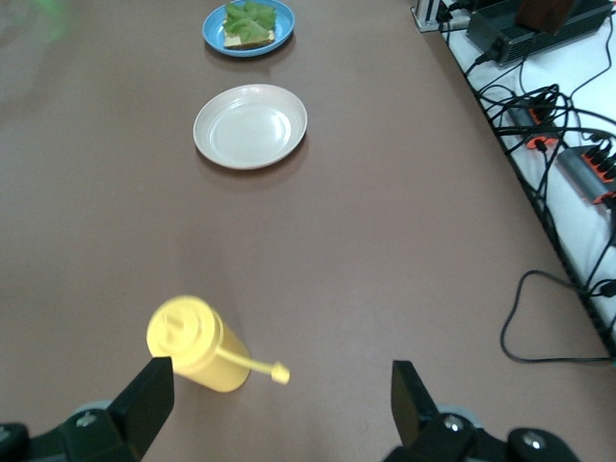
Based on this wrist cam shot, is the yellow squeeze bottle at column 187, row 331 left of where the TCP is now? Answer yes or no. Yes.
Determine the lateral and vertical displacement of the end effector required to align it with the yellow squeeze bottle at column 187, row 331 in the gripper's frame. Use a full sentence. The sideways and vertical offset from the gripper's axis to the yellow squeeze bottle at column 187, row 331 is 95 mm to the left and 45 mm down.
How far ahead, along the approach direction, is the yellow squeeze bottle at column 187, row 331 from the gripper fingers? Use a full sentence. The fingertips would draw level with the yellow squeeze bottle at column 187, row 331 after a forward move of 156 mm.
